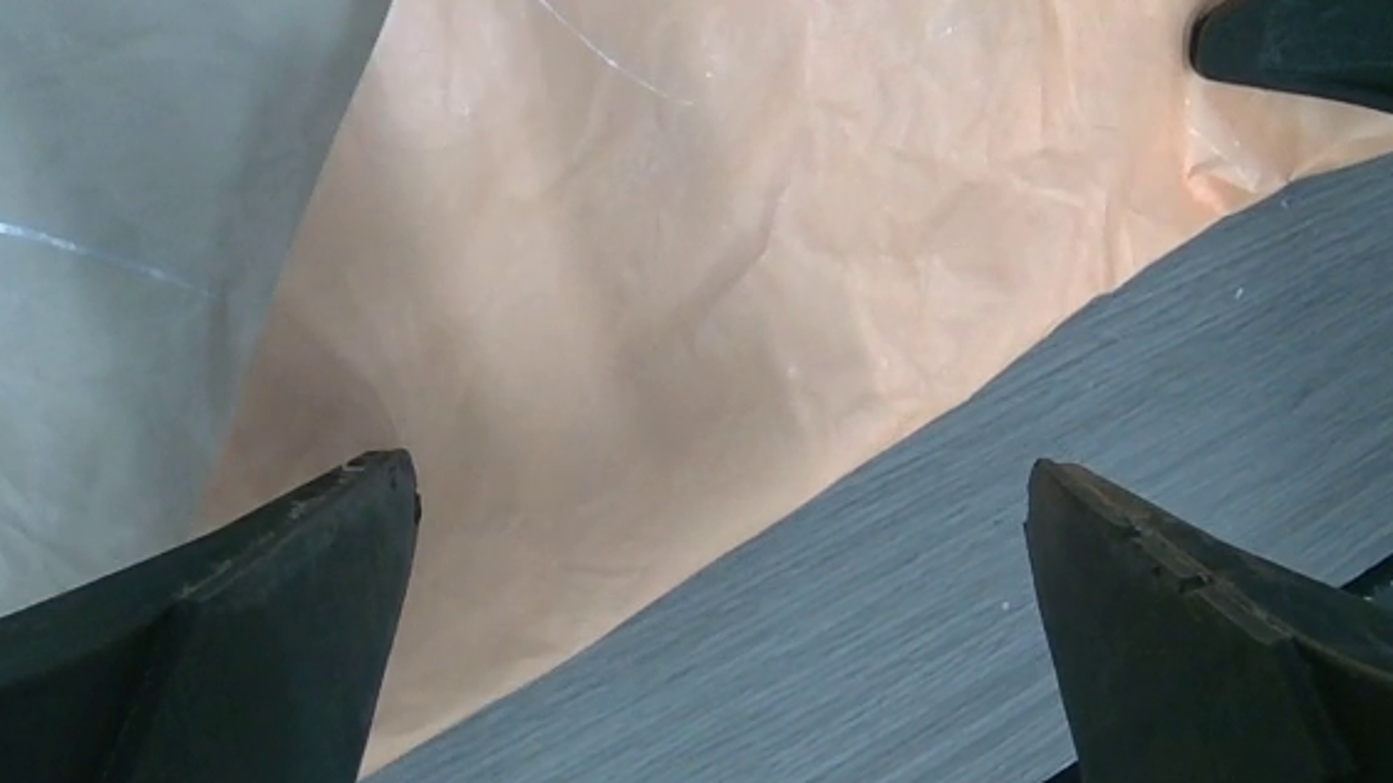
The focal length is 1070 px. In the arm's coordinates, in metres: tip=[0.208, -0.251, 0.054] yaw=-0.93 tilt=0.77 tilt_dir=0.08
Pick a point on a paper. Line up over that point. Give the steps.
Paper: pixel (784, 122)
Spot straight below the gripper: (607, 403)
Offset right in the picture: about 0.033 m
Offset up in the picture: about 0.048 m
Picture right, in the arm's axes = (cos(yaw), sin(yaw)) = (cos(-0.93), sin(-0.93)) = (0.598, -0.802)
Picture up, in the arm's axes = (-sin(yaw), cos(yaw)) = (0.802, 0.598)
Move = offset right * picture right + offset up * picture up = 0.033 * (0.598, -0.802) + 0.048 * (0.802, 0.598) = (0.058, 0.002) m
New position = tip + move = (0.208, -0.251) + (0.058, 0.002) = (0.266, -0.249) m
Length of the move = sqrt(0.058^2 + 0.002^2) = 0.058 m
Lined up already (within 0.02 m)? 0.058 >= 0.02, so no
